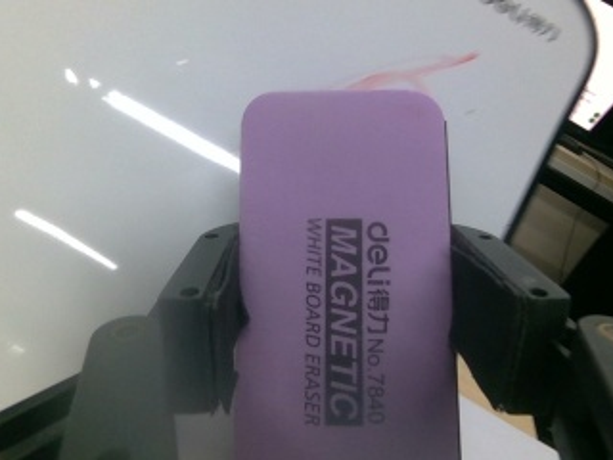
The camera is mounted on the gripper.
Q: Say the depth of the point at (378, 108). [cm] Tell me briefly.
A: It's 8.9cm away.
Q: In this photo, does the point at (73, 353) lie less than 5.8cm from the point the shot was taken from? Yes or no?
A: No.
Q: Between the point at (485, 75) and the point at (378, 108), how far is it? [cm] Tell me briefly.
A: Just about 6.6cm.
Q: Given the point at (378, 390) and the point at (485, 75), return the one farther from the camera. Tell me briefly.
A: The point at (485, 75), I'd say.
Q: Identify whichever of the point at (54, 89) and the point at (294, 98) lies farther from the camera. Tell me briefly.
A: The point at (54, 89).
Q: What distance is the point at (313, 135) from the camera at? [cm] Tell me briefly.
A: It's roughly 9.0cm from the lens.
